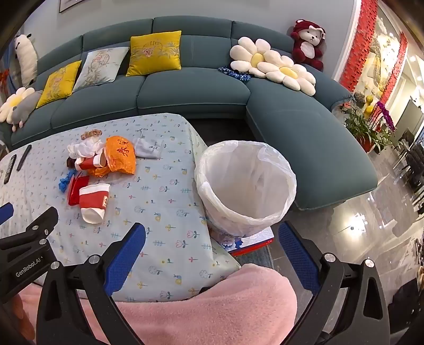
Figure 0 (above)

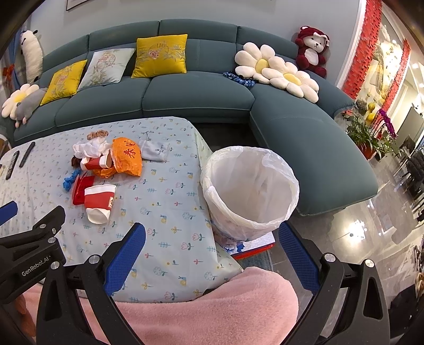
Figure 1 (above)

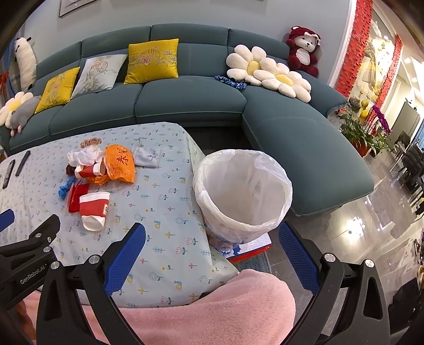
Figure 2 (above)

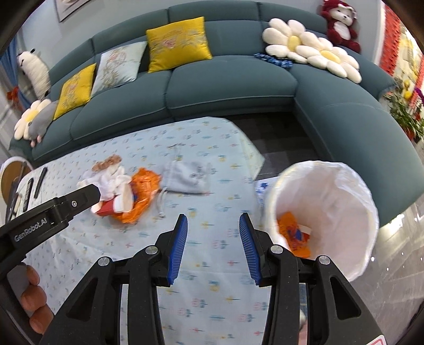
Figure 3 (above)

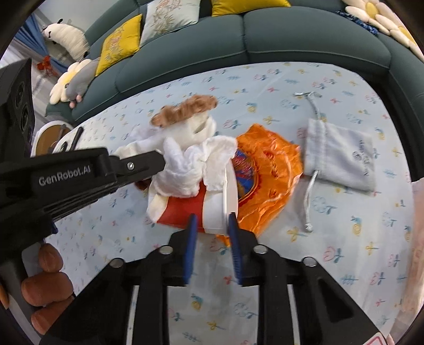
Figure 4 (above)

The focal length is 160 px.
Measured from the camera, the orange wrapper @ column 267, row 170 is 145 millimetres away.
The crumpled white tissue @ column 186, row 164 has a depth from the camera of 126 millimetres.
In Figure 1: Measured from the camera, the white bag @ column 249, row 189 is 560 millimetres away.
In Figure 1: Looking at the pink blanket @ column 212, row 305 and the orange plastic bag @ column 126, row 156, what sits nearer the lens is the pink blanket.
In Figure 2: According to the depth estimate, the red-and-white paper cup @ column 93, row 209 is 293 millimetres from the camera.
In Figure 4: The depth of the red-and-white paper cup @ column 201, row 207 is 126 millimetres.
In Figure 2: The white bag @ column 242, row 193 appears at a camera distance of 564 millimetres.
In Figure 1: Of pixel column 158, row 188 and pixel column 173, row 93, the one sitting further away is pixel column 173, row 93.
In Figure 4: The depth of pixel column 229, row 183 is 133 millimetres.
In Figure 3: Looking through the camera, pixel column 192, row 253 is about 254 millimetres away.
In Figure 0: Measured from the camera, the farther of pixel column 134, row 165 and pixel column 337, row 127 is pixel column 337, row 127.
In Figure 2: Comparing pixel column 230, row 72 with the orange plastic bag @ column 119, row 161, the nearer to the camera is the orange plastic bag @ column 119, row 161.
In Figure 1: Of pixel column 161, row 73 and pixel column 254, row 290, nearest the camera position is pixel column 254, row 290.
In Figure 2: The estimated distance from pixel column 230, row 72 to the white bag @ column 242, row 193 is 1140 millimetres.
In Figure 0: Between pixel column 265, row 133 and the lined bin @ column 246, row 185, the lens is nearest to the lined bin @ column 246, row 185.
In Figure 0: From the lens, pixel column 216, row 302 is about 196 millimetres away.
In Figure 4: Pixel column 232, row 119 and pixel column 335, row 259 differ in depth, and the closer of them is pixel column 335, row 259.
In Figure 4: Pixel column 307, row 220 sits 139 millimetres from the camera.
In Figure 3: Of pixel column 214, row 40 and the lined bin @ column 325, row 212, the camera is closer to the lined bin @ column 325, row 212.
